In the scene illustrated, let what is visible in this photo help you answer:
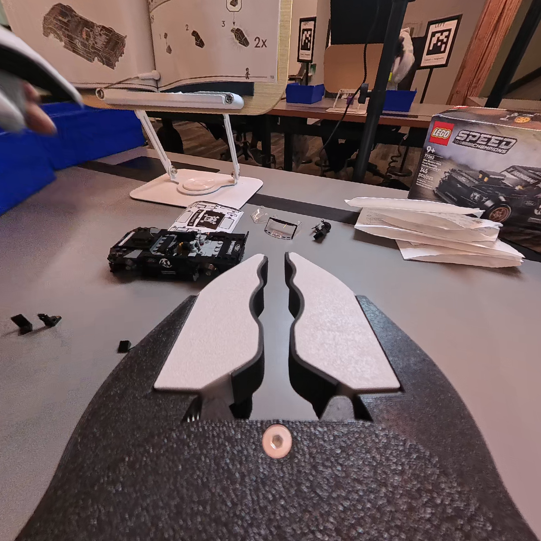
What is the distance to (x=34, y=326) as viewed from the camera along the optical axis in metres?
0.240

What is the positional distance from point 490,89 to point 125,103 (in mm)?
2929

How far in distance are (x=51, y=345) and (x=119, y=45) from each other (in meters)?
0.377

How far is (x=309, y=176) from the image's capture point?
0.561 m

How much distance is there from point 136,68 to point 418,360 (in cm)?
45.7

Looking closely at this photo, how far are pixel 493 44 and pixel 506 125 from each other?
227.6cm

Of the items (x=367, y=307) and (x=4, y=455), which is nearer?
(x=367, y=307)

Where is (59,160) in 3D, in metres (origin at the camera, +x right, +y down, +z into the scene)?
(-0.480, -0.251, 0.568)

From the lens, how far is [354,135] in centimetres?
148.8

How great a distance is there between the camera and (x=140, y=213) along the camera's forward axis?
0.418 meters

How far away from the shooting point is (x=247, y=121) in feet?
6.087

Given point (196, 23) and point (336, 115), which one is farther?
point (336, 115)

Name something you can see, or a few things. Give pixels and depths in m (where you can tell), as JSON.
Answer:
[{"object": "grey worktop", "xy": [426, 326], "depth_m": 0.236}, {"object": "black Lego car", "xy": [176, 251]}]

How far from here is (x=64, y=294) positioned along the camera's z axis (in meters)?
0.272

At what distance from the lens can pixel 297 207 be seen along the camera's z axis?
435 millimetres

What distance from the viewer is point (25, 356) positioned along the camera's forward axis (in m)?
0.215

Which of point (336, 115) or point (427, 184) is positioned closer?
point (427, 184)

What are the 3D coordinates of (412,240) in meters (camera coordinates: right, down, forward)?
(0.196, -0.041, 0.327)
